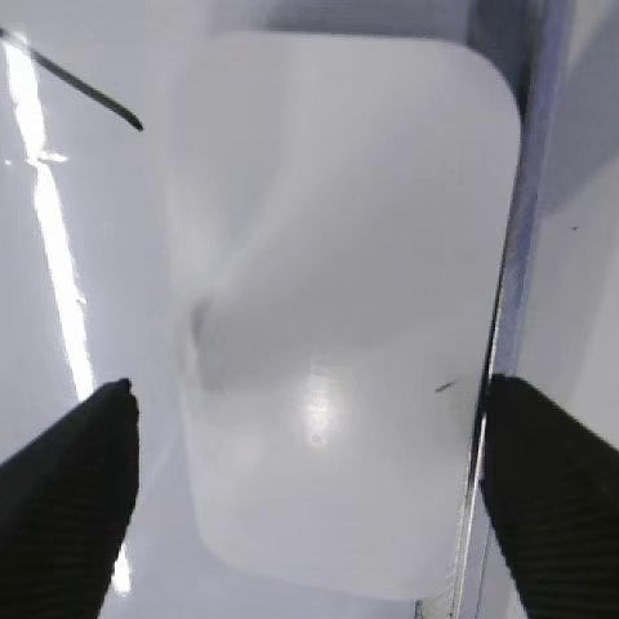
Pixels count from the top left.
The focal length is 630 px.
- Horizontal and vertical move so the jaws point at the eraser at (335, 297), in cm? Reply in plain English.
- 0.5 centimetres to the right and 2.3 centimetres up.
- How far is the eraser at (335, 297) from where the picture was taken, in cm? Reply in plain English.
- Estimated at 11.8 centimetres.
